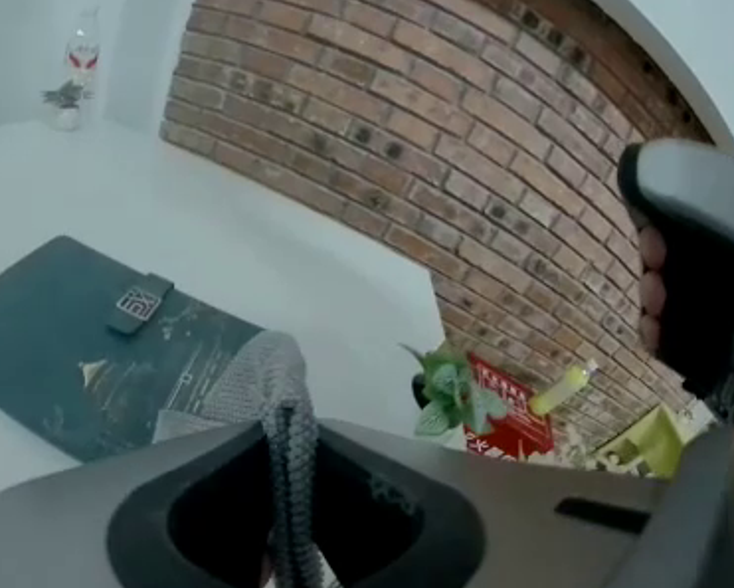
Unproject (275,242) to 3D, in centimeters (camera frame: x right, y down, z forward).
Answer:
(-11.7, -6.8, 37.2)

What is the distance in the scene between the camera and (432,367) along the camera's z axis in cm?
21.4

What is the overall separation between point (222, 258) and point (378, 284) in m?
0.22

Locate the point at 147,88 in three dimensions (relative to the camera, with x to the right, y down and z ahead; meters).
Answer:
(-0.492, -0.501, 0.487)

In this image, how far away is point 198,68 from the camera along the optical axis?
530mm

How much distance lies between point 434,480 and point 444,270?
30.21 inches

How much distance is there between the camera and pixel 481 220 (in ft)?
2.43

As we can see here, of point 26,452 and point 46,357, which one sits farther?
point 46,357

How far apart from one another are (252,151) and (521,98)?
0.64 metres

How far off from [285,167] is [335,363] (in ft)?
1.88

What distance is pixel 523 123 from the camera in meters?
0.62

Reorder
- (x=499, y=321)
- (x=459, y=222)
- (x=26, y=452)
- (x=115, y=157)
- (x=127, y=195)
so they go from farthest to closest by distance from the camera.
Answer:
(x=499, y=321), (x=459, y=222), (x=115, y=157), (x=127, y=195), (x=26, y=452)

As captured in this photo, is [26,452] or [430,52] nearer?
[26,452]

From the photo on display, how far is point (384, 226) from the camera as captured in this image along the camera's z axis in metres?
0.75

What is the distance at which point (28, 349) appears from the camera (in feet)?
0.34

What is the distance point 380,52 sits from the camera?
546 mm

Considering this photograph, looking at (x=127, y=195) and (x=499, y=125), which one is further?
(x=499, y=125)

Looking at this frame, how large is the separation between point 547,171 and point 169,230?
80.1cm

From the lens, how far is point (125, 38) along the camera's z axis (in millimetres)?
351

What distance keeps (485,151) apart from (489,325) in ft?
1.59

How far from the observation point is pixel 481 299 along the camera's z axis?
2.803ft

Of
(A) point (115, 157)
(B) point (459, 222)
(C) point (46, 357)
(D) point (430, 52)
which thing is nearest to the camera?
(C) point (46, 357)

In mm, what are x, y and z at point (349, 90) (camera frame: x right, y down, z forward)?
(-18, -449, 586)
